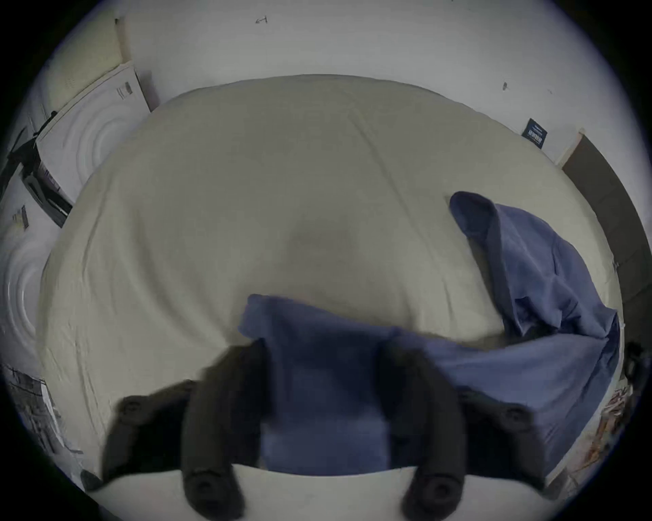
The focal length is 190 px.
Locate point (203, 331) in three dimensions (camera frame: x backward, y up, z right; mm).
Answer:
(-113, -50, -88)

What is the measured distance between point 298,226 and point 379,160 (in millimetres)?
128

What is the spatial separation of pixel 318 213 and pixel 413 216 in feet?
0.28

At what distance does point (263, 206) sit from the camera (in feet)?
0.53

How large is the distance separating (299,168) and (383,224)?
0.10m

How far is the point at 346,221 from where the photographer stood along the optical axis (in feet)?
0.51

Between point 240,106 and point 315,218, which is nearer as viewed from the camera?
point 315,218

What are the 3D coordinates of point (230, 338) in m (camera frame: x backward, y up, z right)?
(-0.113, -0.052, -0.064)

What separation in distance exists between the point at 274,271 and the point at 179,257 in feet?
0.30

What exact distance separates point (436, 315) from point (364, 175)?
14.6 cm

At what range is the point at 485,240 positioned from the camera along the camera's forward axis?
0.486 ft

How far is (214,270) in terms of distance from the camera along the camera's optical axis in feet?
0.44

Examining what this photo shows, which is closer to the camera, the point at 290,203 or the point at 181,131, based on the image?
the point at 290,203

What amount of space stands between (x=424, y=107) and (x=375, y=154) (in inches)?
13.17

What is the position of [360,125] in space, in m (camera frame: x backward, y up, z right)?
(-0.237, 0.201, 0.051)

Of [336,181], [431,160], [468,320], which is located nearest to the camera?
[468,320]

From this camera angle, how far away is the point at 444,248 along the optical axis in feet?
0.46

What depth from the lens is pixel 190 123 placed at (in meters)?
0.27

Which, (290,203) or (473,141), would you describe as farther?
(473,141)

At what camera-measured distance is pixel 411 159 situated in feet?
0.66

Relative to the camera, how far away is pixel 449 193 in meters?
0.18

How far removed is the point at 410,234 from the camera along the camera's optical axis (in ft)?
0.49

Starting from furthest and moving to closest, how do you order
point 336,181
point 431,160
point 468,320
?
1. point 431,160
2. point 336,181
3. point 468,320
